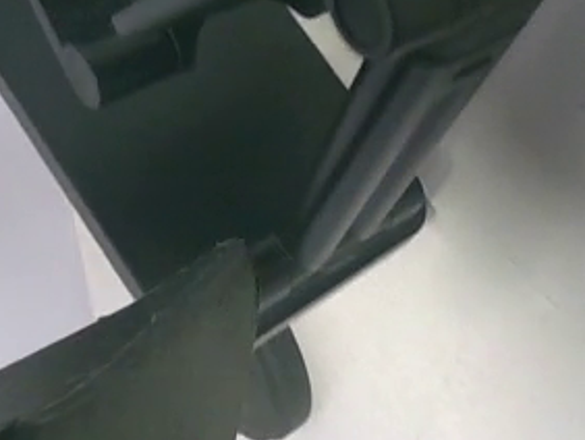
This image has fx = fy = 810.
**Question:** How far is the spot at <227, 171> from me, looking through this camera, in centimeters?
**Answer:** Roughly 18.0 centimeters

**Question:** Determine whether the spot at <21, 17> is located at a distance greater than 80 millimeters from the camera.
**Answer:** Yep

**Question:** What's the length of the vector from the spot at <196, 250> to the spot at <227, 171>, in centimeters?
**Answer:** Roughly 1.9 centimeters

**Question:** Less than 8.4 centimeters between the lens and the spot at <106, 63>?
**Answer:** Nope

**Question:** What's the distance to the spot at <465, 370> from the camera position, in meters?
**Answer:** Roughly 0.227 meters

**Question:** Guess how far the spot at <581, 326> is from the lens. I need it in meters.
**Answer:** Roughly 0.177 meters

